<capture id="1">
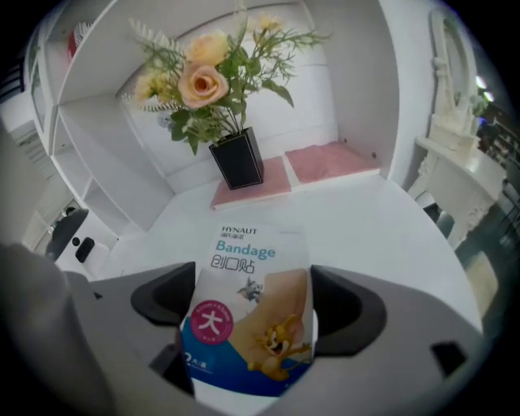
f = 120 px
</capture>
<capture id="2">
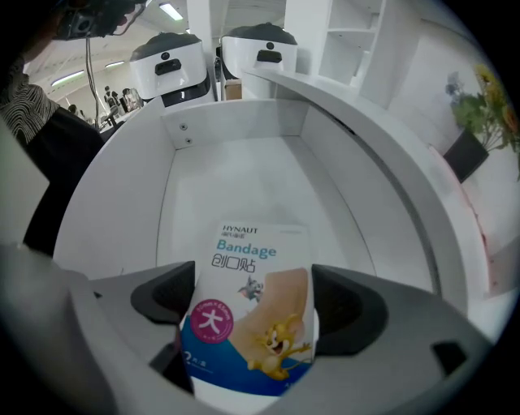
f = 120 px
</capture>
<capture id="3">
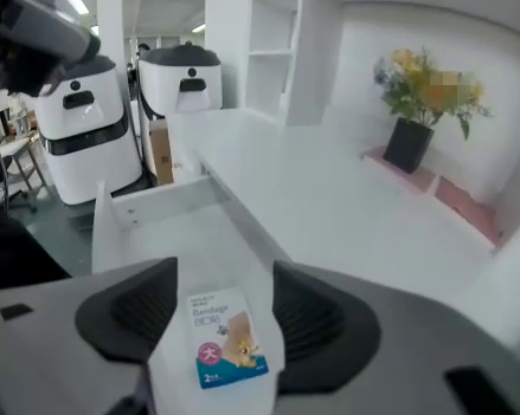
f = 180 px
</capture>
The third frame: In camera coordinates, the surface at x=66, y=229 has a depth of 76 cm.
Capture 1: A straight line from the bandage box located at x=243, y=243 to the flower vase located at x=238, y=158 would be 20 cm long.
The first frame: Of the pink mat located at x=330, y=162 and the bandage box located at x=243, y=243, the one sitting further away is the pink mat.
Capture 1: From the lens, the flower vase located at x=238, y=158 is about 25 cm away.
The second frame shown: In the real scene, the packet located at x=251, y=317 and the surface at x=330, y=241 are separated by 14 cm, point to point.
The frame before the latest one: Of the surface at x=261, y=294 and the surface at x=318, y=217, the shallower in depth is the surface at x=261, y=294.
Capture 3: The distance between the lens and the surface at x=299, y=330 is 8 cm.
